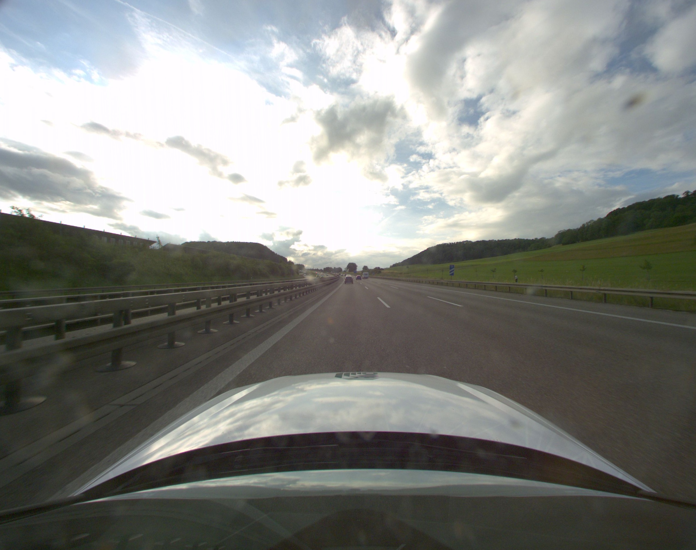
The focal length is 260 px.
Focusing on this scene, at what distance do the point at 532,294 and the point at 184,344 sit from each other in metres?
21.2

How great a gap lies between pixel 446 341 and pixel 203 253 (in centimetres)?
6866

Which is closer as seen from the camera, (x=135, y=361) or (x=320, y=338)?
(x=135, y=361)

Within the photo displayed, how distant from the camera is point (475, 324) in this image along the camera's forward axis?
26.9ft

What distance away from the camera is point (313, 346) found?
5.83 metres

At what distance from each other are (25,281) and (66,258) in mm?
5110

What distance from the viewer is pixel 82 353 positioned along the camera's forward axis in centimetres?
342

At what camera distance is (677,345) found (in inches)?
215

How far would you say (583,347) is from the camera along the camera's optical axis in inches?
212

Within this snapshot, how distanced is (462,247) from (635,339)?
31.7 metres

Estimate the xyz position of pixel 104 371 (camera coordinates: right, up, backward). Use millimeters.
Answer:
(-4075, -1574, -4264)

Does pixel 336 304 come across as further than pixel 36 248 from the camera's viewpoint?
No

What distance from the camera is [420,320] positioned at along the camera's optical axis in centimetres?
904

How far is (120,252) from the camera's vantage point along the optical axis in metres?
35.0

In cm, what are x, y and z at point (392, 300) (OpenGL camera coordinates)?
(251, -171, -1647)

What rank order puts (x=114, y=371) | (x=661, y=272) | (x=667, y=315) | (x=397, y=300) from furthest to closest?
1. (x=661, y=272)
2. (x=397, y=300)
3. (x=667, y=315)
4. (x=114, y=371)

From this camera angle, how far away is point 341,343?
6010 millimetres

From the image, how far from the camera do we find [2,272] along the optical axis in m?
20.4

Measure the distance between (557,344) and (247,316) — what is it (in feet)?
30.2

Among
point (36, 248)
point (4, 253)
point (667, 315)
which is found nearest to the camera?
point (667, 315)

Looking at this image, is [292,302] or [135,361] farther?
[292,302]

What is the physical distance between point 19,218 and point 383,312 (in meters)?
37.8

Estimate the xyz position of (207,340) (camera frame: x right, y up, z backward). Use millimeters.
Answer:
(-3552, -1616, -6386)
